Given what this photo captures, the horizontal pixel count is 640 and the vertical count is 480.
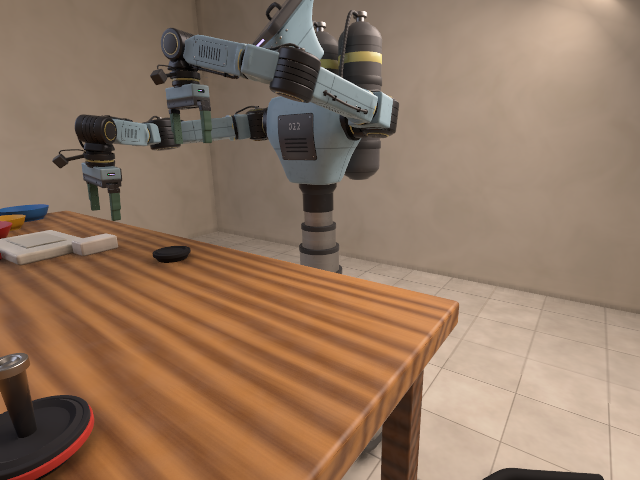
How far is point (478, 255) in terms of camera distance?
8.911 ft

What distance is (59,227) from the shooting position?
1.373m

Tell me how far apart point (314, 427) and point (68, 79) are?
377.2 centimetres

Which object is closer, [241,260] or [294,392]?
[294,392]

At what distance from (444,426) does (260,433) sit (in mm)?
1257

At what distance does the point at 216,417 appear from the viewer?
40.2 cm

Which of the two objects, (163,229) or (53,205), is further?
(163,229)

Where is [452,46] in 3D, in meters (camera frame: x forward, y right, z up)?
(2.502, 0.919, 1.342)

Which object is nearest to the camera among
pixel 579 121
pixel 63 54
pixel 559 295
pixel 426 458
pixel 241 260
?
pixel 241 260

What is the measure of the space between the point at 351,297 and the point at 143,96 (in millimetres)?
3745

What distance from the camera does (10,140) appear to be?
2.823 meters

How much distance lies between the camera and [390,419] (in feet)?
2.325

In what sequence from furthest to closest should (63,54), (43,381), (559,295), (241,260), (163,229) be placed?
(163,229)
(63,54)
(559,295)
(241,260)
(43,381)

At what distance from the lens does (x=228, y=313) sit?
647 millimetres

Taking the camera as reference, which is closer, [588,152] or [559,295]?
[588,152]

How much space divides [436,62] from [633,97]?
118.0cm

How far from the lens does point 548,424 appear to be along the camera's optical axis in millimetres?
1387

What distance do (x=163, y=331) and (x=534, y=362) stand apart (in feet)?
5.965

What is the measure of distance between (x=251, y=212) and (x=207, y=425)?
3.813m

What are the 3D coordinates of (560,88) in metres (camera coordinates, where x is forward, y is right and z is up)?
(2.202, 1.468, 0.925)

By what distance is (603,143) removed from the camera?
7.020 feet

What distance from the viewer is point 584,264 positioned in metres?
2.331

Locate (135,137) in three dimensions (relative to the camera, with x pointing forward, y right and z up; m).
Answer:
(1.025, -0.524, 0.291)
